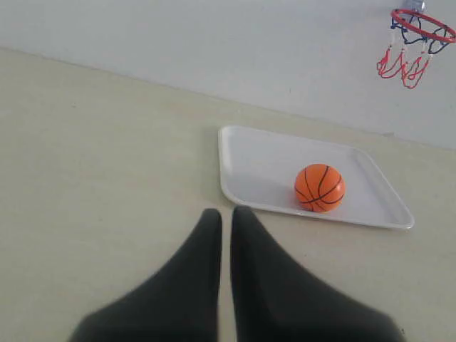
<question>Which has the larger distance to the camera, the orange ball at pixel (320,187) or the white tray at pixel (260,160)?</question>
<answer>The white tray, I'd say.</answer>
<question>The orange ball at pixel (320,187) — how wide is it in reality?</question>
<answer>I'd put it at 0.059 metres.</answer>
